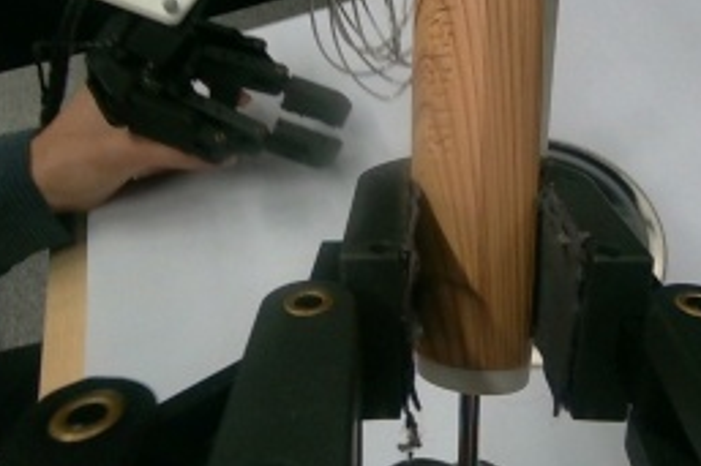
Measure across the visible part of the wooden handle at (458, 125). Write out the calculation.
Physical size ≈ 2.0 cm
Edges: (414, 124), (537, 127)
Apparent size = √((537 - 414)² + (127 - 124)²) = 123 px
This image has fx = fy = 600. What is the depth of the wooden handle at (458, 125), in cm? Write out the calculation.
Distance from the camera = focal length · physical size / apparent size = 600 · 2.0 / 123 = 9.8 cm
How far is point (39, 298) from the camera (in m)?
1.132
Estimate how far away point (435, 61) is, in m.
0.095
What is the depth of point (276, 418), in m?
0.054
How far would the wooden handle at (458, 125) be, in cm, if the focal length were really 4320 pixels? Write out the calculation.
Distance from the camera = focal length · physical size / apparent size = 4320 · 2.0 / 123 = 70.2 cm
